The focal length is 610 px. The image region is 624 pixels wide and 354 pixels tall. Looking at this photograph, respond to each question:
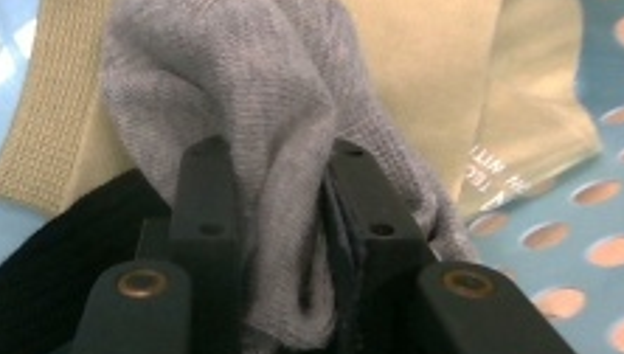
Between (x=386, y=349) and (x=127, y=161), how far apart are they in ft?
0.175

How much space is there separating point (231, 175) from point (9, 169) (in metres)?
0.052

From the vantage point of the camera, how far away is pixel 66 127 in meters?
0.117

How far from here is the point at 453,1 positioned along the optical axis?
13.8cm

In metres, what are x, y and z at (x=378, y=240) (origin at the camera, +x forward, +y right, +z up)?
(0.080, 0.008, -0.008)

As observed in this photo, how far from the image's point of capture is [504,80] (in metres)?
0.134

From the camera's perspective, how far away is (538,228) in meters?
0.129

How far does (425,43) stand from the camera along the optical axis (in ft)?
0.443

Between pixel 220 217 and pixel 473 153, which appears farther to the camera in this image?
pixel 473 153

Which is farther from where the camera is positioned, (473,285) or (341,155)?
(341,155)

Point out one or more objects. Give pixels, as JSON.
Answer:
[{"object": "soft grey knit sock", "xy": [237, 80]}]

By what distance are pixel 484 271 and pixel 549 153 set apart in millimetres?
64

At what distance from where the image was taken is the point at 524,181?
13.3 centimetres

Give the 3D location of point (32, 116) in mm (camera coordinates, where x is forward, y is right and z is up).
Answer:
(116, -56, 12)

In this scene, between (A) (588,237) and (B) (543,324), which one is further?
(A) (588,237)

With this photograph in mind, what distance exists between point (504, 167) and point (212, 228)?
7.4 cm

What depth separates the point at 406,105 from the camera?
12.8 cm

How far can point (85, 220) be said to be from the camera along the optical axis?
0.312 ft
